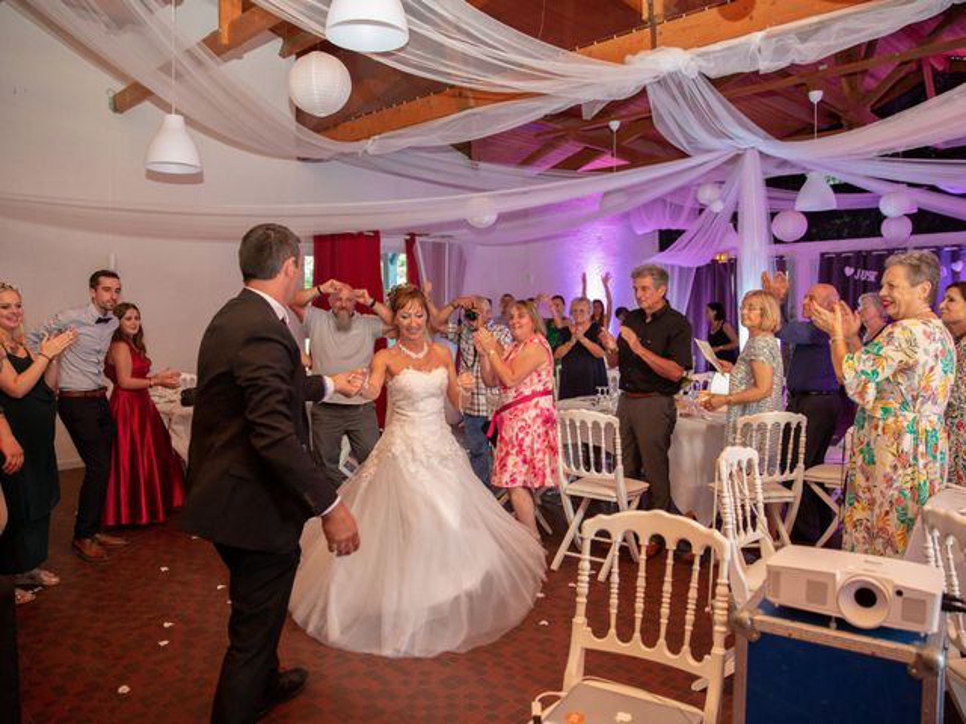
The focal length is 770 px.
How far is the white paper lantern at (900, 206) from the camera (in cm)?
711.7
